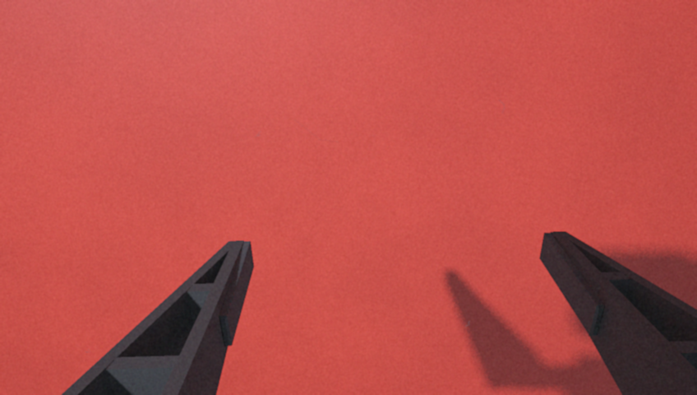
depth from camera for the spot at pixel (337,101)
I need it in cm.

21 centimeters.

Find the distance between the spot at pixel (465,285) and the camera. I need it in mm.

255 millimeters.

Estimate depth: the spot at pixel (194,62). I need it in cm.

20 centimeters.

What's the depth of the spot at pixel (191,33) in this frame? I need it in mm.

199 millimeters.

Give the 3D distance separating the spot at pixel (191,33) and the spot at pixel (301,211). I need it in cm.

9 centimeters.

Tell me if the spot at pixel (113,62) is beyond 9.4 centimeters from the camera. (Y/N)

Y.

